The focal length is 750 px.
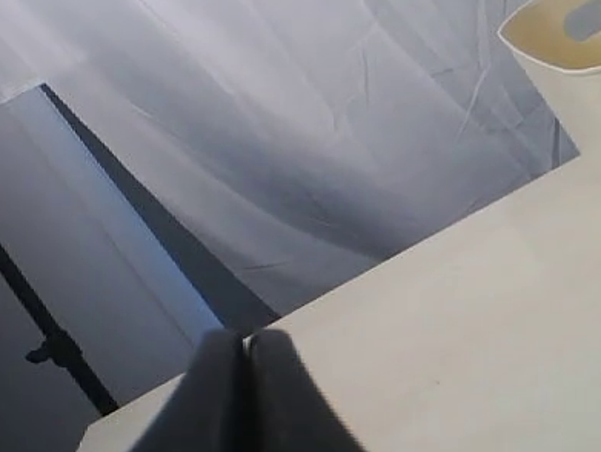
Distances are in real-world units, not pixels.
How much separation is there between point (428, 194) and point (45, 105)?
501 mm

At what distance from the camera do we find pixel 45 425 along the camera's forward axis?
122.4 centimetres

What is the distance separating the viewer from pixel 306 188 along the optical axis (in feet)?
3.03

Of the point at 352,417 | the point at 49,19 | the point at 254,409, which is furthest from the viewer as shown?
the point at 49,19

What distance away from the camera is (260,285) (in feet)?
3.51

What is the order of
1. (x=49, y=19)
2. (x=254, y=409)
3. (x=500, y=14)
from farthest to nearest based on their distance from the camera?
1. (x=49, y=19)
2. (x=500, y=14)
3. (x=254, y=409)

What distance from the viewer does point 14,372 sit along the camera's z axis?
1181 mm

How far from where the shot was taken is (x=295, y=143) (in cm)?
87.1

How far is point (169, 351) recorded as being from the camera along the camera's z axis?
1171 millimetres

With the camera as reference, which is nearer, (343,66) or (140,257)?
(343,66)

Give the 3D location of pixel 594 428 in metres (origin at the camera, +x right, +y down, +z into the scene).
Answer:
(0.152, 0.104, 0.419)

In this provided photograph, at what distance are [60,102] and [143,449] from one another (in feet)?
3.01

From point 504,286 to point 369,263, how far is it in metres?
0.46

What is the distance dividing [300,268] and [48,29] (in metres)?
0.45

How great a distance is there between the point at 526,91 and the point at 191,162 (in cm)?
40.2

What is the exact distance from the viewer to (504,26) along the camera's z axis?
60.2 cm

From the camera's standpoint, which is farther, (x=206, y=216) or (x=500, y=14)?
(x=206, y=216)

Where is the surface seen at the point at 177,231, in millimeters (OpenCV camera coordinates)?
(-169, 8, 1031)

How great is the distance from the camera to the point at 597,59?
633mm

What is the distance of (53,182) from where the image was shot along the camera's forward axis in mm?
1027

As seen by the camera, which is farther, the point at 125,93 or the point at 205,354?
the point at 125,93

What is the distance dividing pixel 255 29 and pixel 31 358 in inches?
18.08

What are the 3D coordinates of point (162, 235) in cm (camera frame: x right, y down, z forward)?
(-19.5, 1.4, 105.9)
